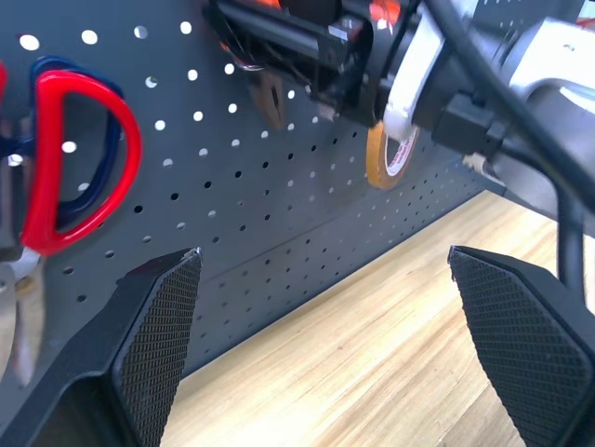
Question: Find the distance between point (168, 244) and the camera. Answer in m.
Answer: approximately 0.240m

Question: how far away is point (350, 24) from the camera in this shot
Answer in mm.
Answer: approximately 133mm

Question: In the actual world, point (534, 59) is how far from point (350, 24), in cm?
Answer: approximately 6.4cm

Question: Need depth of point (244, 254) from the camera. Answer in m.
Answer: approximately 0.296m

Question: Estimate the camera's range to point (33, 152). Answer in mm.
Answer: approximately 153mm

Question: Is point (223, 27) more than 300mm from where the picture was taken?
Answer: no

